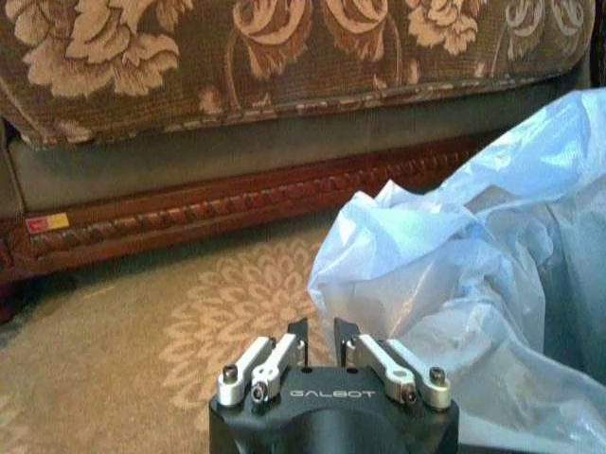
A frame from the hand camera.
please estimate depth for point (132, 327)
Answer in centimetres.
Roughly 55.7 cm.
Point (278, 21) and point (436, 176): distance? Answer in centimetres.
Roughly 54.6 cm in a straight line.
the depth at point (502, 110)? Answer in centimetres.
It's 88.4 cm away.
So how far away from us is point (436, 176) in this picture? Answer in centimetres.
It's about 84.4 cm away.
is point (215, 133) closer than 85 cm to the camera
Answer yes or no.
yes
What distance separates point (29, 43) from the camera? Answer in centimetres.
The depth is 39.5 cm.
